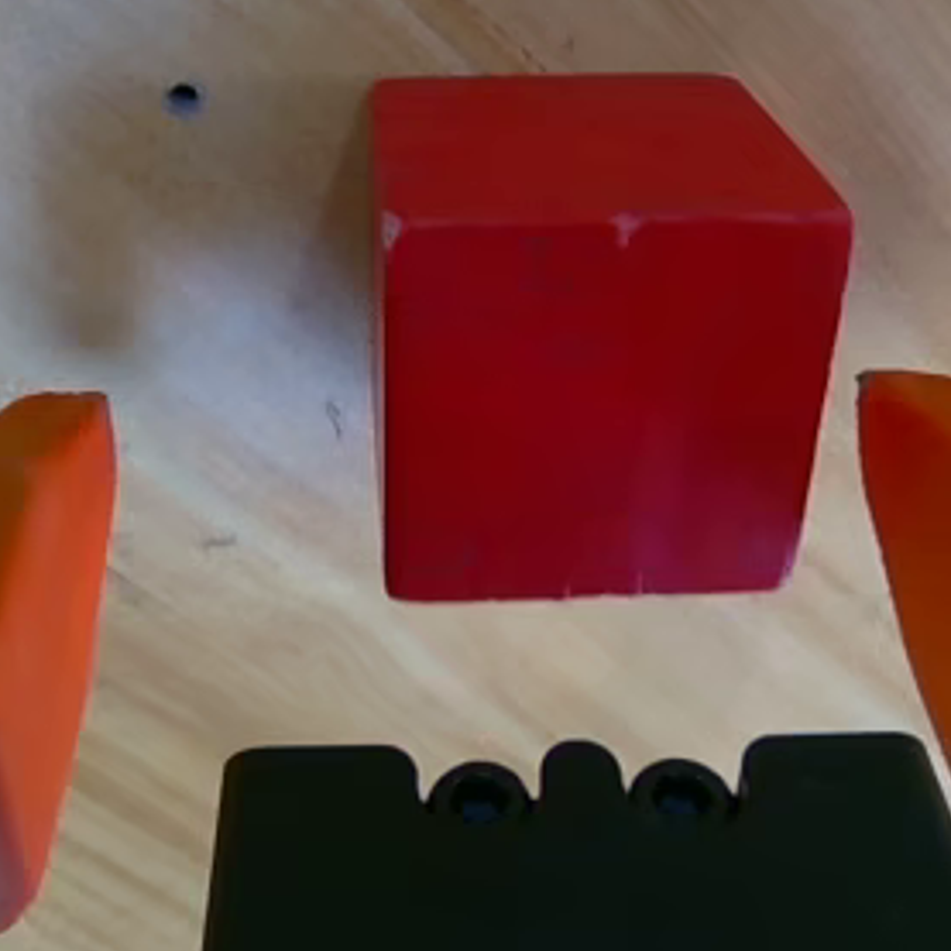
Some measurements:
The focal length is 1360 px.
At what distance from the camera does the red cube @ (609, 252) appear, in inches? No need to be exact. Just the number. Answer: 4
